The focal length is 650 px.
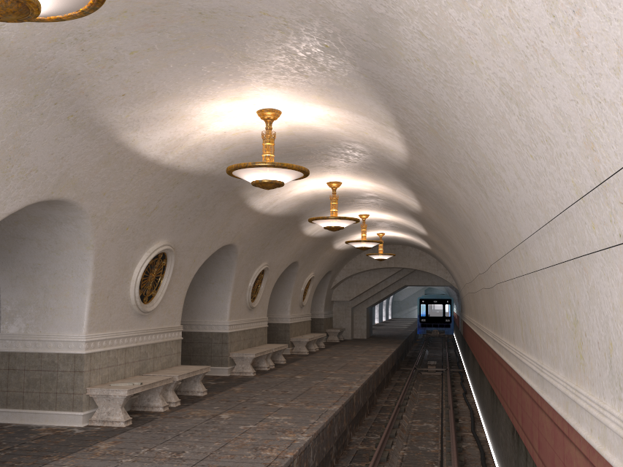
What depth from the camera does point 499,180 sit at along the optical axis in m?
4.73

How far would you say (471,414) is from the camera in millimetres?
15251

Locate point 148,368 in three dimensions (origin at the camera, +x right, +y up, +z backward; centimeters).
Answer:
(-269, -222, -1069)

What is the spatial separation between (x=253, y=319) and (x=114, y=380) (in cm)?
708

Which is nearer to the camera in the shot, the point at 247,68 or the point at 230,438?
the point at 247,68

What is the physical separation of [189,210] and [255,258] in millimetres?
4990

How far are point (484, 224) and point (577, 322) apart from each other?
3.34m

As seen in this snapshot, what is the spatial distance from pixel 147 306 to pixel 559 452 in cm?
744

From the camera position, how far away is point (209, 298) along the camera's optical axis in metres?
14.8

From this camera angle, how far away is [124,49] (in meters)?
5.77

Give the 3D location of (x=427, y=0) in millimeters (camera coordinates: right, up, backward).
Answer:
(581, 1166, -3255)

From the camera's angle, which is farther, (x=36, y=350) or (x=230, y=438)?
(x=36, y=350)

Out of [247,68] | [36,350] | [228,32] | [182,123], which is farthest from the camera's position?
[36,350]

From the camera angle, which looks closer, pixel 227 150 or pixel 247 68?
pixel 247 68

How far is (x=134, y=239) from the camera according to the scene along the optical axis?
950 cm

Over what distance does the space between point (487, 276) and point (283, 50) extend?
200 inches

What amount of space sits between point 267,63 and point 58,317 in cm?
493

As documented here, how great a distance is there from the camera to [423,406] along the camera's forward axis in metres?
17.5

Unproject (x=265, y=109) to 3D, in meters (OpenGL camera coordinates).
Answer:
(-0.55, 1.49, -7.79)

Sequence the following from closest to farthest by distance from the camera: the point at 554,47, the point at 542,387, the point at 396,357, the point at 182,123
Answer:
the point at 554,47
the point at 542,387
the point at 182,123
the point at 396,357

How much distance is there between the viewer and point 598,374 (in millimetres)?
3264

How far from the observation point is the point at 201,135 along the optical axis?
835cm

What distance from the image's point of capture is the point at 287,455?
23.4 feet
